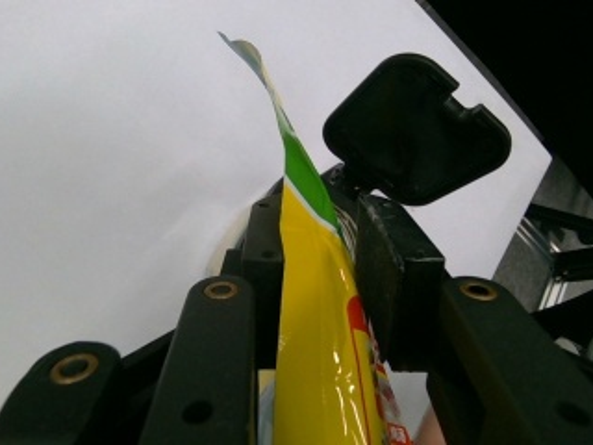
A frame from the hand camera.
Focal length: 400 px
| the spot at pixel (12, 317) camera depth | 22 cm |
| the spot at pixel (449, 145) camera depth | 19 cm |
| the spot at pixel (26, 65) camera depth | 25 cm |
| the spot at pixel (62, 267) camera depth | 23 cm |
| the spot at pixel (579, 199) camera depth | 148 cm |
| the spot at pixel (39, 254) camera depth | 23 cm |
| the spot at pixel (401, 67) z distance from camera | 17 cm |
